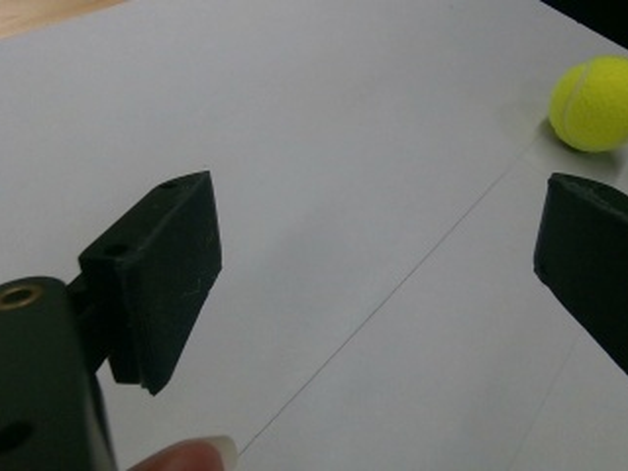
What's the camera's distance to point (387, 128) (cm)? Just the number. 29.7
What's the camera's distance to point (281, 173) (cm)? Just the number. 26.2
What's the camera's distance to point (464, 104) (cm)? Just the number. 32.5
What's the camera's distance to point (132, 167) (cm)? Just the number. 25.1
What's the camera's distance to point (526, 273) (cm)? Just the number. 24.5
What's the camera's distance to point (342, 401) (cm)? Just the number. 19.3
